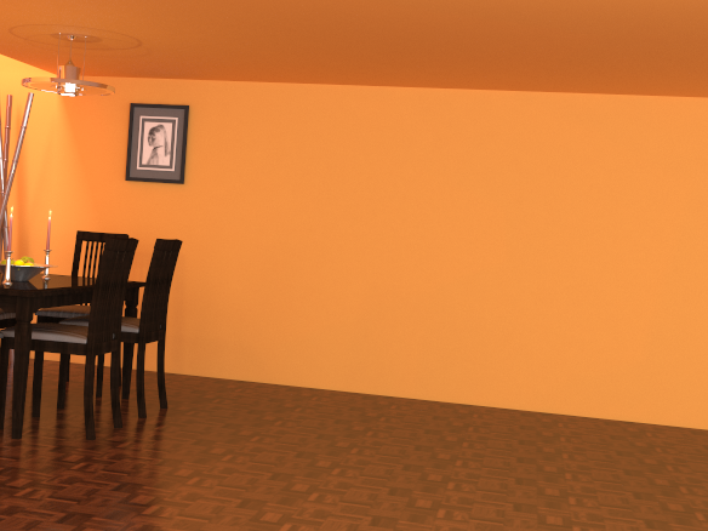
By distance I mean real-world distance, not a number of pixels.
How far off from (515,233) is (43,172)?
280 centimetres

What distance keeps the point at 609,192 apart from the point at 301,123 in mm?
1713

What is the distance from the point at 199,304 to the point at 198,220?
0.49 meters

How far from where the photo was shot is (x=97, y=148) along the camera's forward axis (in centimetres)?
628

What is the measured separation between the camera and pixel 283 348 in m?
6.11

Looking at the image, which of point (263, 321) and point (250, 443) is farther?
point (263, 321)

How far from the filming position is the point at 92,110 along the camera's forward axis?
6.28m

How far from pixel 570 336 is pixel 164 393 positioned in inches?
87.6

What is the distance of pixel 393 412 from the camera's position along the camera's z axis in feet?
17.9

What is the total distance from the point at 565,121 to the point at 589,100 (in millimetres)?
167

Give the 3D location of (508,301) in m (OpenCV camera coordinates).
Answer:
(0.83, 0.19, 5.91)

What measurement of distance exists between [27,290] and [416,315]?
2524 millimetres

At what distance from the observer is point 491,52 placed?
15.7 feet

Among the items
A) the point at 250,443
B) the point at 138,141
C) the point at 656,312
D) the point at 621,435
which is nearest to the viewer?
the point at 250,443

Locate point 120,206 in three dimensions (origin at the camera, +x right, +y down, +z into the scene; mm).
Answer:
(-1378, -348, 6259)

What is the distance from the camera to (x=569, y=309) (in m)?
5.86

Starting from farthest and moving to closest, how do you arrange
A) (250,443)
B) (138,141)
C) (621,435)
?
(138,141), (621,435), (250,443)

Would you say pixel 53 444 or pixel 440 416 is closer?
pixel 53 444

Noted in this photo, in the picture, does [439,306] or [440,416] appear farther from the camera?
[439,306]

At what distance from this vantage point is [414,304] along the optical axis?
19.7ft

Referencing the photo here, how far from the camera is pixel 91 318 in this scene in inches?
164

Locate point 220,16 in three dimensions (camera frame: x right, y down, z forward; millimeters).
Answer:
(-538, -1001, 4286)

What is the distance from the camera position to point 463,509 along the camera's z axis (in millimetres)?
3576
